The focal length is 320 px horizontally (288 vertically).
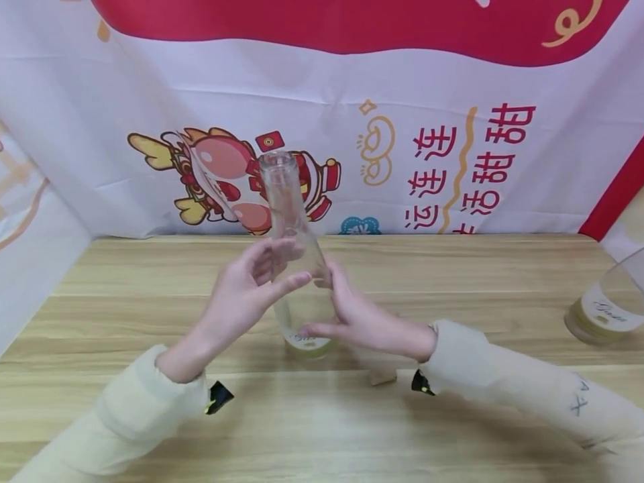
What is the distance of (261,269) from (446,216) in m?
0.430

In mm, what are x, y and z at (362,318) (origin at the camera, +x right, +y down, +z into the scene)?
(41, 87, 325)

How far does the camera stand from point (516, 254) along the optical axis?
0.600 m

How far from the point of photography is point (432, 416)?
1.313ft

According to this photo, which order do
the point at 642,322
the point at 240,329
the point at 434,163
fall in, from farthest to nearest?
the point at 434,163 → the point at 642,322 → the point at 240,329

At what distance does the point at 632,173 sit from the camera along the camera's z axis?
0.512 metres

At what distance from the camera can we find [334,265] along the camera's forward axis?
0.365m

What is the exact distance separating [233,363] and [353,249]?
296 mm

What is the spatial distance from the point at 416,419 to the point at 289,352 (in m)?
0.197

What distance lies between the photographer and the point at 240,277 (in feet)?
0.985

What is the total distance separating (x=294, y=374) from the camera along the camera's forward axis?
0.452 meters

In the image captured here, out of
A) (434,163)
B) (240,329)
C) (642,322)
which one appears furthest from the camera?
(434,163)

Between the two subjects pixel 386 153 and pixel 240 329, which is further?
pixel 386 153

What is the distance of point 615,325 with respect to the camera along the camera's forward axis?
0.401 meters

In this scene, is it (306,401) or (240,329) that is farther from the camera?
(306,401)

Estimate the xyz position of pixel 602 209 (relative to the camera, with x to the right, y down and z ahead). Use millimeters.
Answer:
(547, -69, 576)

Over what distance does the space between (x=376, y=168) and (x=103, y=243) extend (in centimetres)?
54.6

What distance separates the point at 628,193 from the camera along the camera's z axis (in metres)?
0.532

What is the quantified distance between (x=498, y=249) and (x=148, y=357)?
1.972 ft

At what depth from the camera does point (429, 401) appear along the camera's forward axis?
1.349 feet

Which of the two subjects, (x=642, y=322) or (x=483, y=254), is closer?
(x=642, y=322)

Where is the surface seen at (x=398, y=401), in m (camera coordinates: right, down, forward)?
(0.100, 0.234, 0.416)

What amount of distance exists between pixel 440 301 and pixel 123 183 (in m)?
0.594
